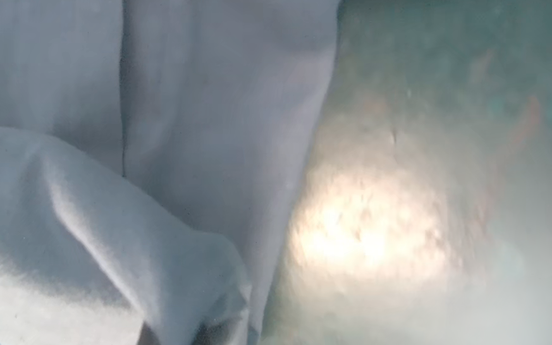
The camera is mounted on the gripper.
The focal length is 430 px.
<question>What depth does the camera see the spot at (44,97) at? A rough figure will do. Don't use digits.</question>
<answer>sixteen centimetres</answer>
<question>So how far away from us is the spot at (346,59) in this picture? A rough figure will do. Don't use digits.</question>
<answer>fourteen centimetres</answer>
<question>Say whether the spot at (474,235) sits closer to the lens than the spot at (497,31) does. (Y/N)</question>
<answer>N</answer>
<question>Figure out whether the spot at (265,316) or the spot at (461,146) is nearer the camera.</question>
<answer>the spot at (461,146)</answer>
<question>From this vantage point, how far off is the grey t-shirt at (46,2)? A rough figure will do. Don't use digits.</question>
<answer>fourteen centimetres</answer>
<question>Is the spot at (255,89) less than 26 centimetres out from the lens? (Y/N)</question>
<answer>Y</answer>
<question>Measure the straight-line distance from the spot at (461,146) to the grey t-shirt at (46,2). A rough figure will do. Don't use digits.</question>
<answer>fifteen centimetres</answer>
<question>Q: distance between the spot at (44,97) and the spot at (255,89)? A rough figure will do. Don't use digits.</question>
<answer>nine centimetres</answer>
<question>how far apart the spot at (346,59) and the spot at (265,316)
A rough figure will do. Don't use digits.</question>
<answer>eleven centimetres</answer>
